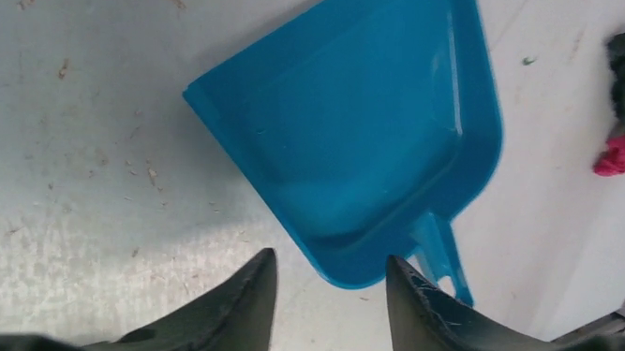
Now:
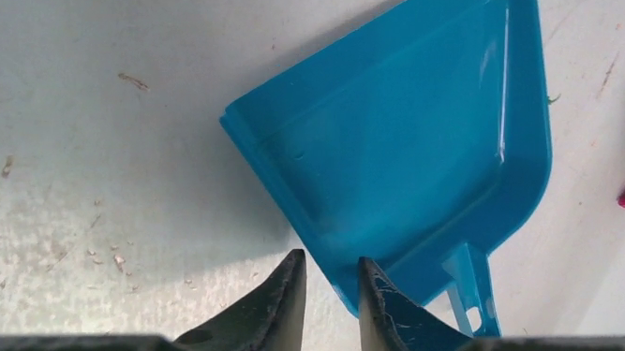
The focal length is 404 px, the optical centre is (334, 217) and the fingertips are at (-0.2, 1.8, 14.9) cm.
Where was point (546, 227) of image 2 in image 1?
[527, 192]
